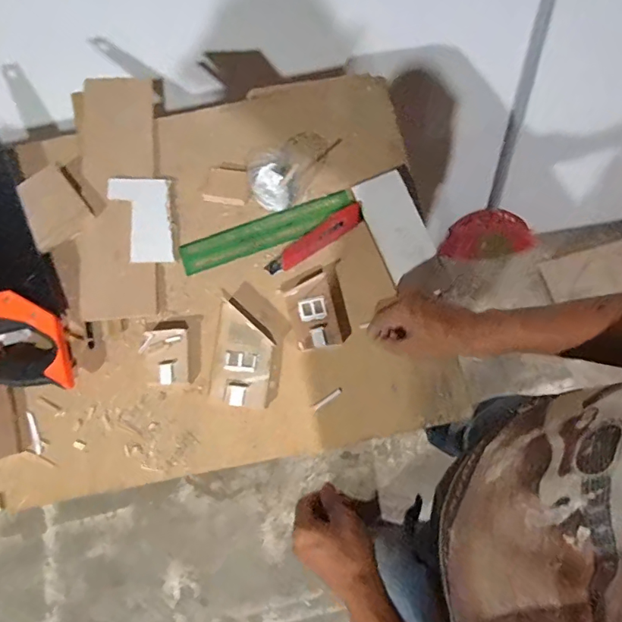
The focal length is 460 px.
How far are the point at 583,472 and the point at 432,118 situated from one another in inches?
44.69

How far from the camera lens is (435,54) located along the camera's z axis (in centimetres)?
110.2

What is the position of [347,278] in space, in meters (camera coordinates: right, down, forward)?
(0.051, -0.045, 0.647)

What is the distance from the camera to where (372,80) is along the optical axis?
2.372 ft

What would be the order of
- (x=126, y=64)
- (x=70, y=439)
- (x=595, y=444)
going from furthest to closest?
(x=126, y=64) > (x=70, y=439) > (x=595, y=444)

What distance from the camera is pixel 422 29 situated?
1310 mm

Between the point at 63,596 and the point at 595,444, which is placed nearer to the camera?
the point at 595,444

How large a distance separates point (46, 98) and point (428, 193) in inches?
39.29

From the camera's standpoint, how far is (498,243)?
1460mm

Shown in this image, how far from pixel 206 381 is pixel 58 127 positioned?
0.80 m

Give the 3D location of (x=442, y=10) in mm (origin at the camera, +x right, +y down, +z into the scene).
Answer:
(349, -796, 1221)

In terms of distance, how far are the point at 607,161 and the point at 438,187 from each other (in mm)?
485

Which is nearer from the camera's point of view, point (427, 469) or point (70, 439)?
point (70, 439)

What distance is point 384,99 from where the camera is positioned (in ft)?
2.37

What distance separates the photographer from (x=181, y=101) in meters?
1.05

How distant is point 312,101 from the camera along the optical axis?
28.23 inches

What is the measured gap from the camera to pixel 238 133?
712 mm

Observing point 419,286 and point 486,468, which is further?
point 419,286

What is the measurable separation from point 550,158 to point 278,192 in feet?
3.35

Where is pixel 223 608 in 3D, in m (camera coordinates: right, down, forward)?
(-0.242, 0.823, 1.272)

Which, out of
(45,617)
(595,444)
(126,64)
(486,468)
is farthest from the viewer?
(45,617)

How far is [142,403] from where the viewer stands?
61.0 cm

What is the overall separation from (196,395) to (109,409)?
115 mm
